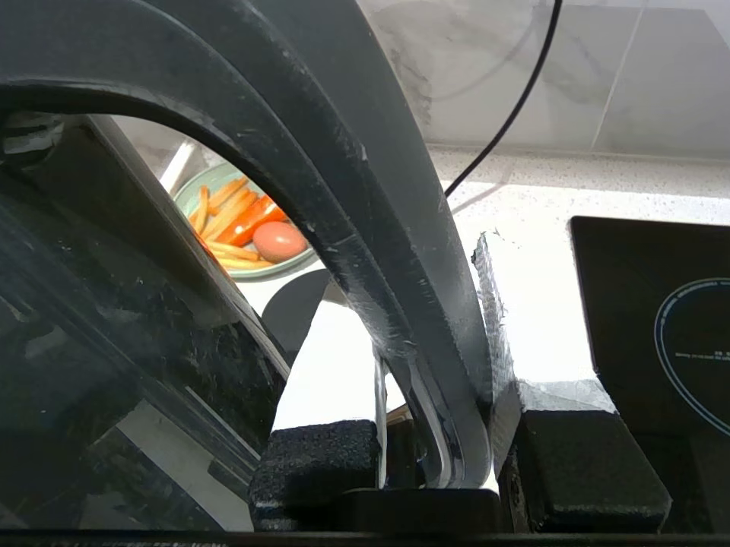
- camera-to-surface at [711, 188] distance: 0.580 m.
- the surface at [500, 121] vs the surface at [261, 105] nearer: The surface at [261, 105].
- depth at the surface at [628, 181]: 0.594 m.
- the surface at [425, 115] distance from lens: 0.581 m.
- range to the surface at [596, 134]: 0.567 m.
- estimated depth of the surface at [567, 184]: 0.606 m.
